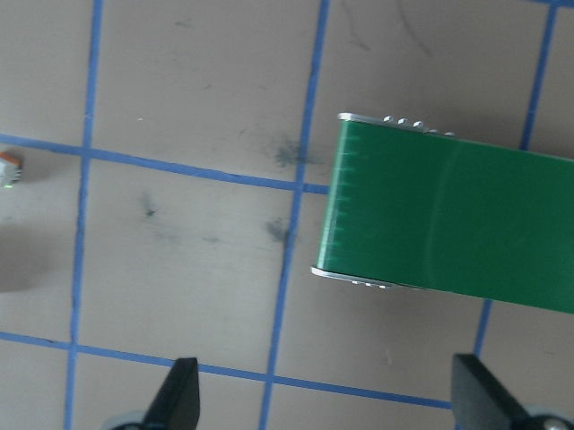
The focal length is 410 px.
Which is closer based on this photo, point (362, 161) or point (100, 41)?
point (362, 161)

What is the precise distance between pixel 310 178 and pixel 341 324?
179mm

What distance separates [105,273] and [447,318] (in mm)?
410

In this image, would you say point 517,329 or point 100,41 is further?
point 517,329

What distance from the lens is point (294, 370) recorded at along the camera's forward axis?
0.507m

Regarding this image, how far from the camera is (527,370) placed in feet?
1.647

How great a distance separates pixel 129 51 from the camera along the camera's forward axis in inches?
17.79

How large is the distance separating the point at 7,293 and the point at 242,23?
41.9 centimetres

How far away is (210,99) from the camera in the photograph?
18.07 inches

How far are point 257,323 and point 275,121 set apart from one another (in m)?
0.239

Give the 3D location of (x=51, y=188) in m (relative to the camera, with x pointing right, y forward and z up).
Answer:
(-0.276, 0.475, 0.027)

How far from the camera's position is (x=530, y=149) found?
0.463m

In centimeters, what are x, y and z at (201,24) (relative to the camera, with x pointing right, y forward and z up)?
(-9.8, 44.7, 20.3)

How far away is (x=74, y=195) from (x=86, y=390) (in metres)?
0.244

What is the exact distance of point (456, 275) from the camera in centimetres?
41.5

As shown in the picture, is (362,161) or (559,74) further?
(559,74)

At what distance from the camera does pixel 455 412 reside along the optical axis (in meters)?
0.143

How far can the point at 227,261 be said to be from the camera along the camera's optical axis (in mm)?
486

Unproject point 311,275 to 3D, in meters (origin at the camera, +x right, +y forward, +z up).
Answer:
(0.023, 0.488, -0.074)

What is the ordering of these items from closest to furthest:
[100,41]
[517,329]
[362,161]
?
[362,161] < [100,41] < [517,329]

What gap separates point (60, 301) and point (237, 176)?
0.859 feet

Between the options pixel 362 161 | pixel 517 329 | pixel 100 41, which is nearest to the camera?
pixel 362 161

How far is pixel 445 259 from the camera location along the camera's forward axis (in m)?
0.413
